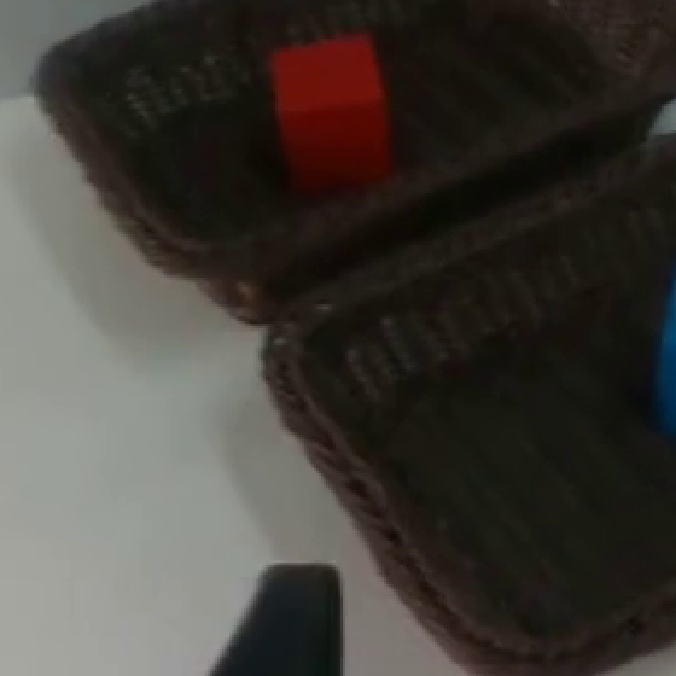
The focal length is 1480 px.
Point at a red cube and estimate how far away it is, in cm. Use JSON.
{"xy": [327, 109], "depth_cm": 66.5}
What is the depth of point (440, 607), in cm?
48.3
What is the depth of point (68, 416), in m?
0.640
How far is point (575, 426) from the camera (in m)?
0.592
